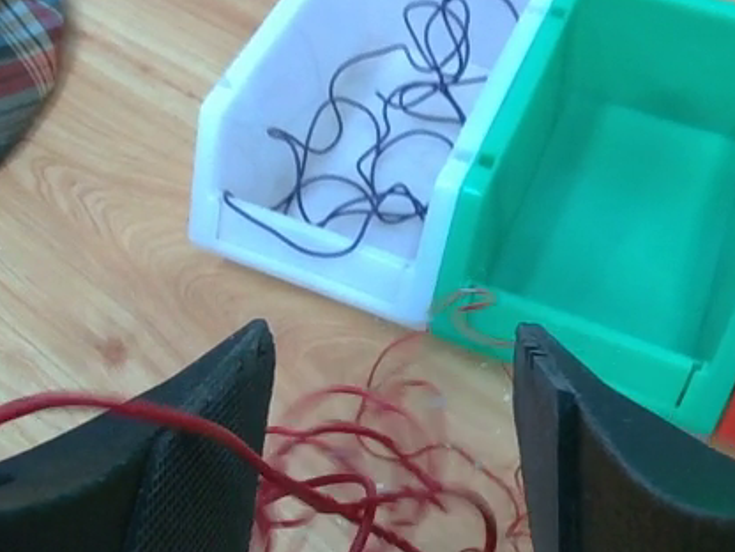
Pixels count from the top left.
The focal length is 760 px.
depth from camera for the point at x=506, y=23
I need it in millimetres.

The camera is 370 millimeters from the point at x=506, y=23.

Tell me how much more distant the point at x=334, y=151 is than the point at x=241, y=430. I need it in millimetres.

281 millimeters farther.

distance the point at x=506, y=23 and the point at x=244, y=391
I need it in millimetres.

approx 302 millimeters

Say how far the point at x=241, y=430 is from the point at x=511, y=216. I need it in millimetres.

About 258 millimeters.

